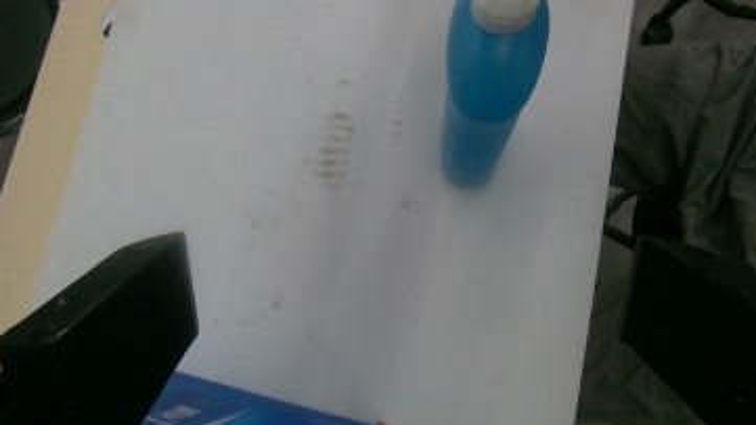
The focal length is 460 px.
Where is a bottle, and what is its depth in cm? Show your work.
Pixel: (497, 40)
Edges: (449, 81), (533, 86)
Size in pixels = sqrt((533 - 449)**2 + (86 - 81)**2) = 84 px
Physical size ~ 4.4 cm
Distance = focal length * physical size / size in pixels = 460 * 4.4 / 84 = 24.1 cm
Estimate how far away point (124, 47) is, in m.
0.472
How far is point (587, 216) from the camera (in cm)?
37.5
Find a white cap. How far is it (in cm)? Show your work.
Pixel: (499, 7)
Edges: (472, 9), (537, 9)
Size in pixels = 537 - 472 = 65 px
Physical size ~ 3.0 cm
Distance = focal length * physical size / size in pixels = 460 * 3.0 / 65 = 21.2 cm
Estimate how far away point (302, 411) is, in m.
0.365
